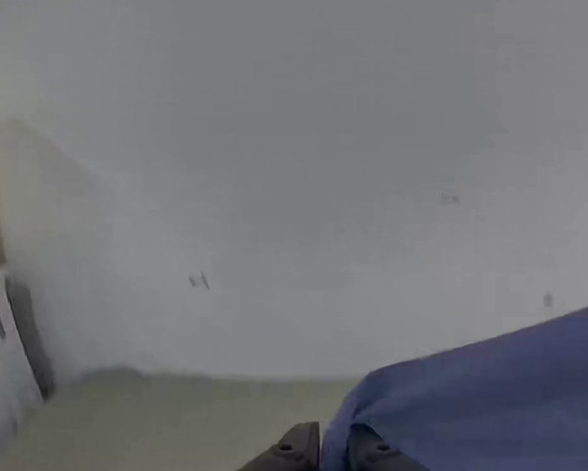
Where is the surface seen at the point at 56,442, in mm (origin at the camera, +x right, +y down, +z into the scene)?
(-569, 451, 625)

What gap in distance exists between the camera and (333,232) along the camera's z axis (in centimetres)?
86.1

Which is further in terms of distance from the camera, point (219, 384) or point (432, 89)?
point (219, 384)

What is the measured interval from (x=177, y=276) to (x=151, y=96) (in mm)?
464

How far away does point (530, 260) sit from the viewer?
836 mm

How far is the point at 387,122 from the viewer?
0.803 m

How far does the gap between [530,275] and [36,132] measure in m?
1.467

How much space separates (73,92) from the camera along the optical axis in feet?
2.752

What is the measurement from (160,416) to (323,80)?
0.876 meters

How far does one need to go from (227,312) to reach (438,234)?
1.887 feet

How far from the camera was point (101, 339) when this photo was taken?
38.30 inches

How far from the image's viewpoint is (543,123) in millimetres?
767

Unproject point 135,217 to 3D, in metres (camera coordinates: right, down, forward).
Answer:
(-0.414, -0.053, 0.893)

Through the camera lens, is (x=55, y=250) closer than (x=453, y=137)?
No

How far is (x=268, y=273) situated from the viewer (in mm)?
893

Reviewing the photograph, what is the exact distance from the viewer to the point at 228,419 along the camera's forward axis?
2.473ft

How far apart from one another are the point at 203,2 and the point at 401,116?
1.851ft

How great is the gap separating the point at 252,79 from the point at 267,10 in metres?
0.180

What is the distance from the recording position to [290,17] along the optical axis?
0.767 metres

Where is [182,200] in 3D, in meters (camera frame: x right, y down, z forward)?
(-0.277, -0.090, 0.875)

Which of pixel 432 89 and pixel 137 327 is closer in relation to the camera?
pixel 432 89
